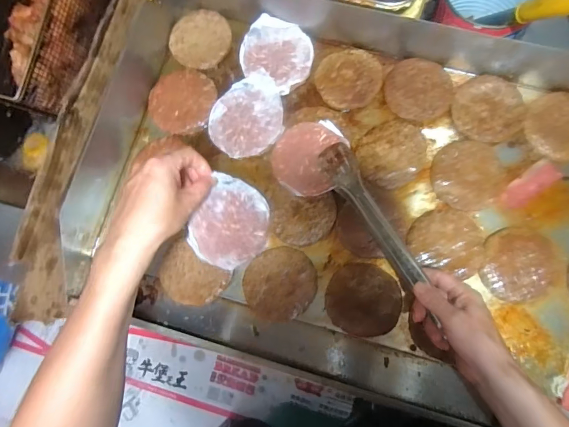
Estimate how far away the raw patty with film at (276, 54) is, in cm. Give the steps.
Endpoints: (244, 36), (311, 70)
Physical span ≈ 11.0 cm
Span in pixels = √((311 - 244)² + (70 - 36)²) = 75 px
Focal length ≈ 380 px
Distance = focal length · physical span / span in pixels = 380 · 11.0 / 75 = 55.7 cm
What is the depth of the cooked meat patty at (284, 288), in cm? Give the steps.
Endpoints: (278, 246), (278, 322)
Physical span ≈ 10.2 cm
Span in pixels = 322 - 246 = 76 px
Distance = focal length · physical span / span in pixels = 380 · 10.2 / 76 = 51.0 cm
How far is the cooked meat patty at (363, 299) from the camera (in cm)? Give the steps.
Endpoints: (324, 300), (403, 300)
Physical span ≈ 10.3 cm
Span in pixels = 403 - 324 = 79 px
Distance = focal length · physical span / span in pixels = 380 · 10.3 / 79 = 49.5 cm
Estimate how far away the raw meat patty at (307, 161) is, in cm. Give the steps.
Endpoints: (274, 145), (347, 145)
Physical span ≈ 10.0 cm
Span in pixels = 347 - 274 = 73 px
Distance = focal length · physical span / span in pixels = 380 · 10.0 / 73 = 52.1 cm
